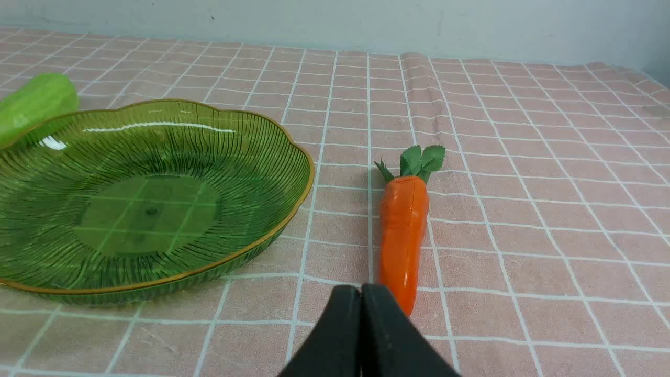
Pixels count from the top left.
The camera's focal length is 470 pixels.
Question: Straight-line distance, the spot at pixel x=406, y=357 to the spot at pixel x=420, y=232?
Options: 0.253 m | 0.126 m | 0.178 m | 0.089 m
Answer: 0.253 m

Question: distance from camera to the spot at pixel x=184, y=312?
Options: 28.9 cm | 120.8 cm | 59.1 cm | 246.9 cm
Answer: 28.9 cm

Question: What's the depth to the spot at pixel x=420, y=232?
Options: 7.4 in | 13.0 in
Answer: 13.0 in

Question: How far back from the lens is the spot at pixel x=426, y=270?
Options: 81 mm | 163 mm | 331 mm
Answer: 331 mm

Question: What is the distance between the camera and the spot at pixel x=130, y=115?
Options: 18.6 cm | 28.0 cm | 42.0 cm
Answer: 42.0 cm

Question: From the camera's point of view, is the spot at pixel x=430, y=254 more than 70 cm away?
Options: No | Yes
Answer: No

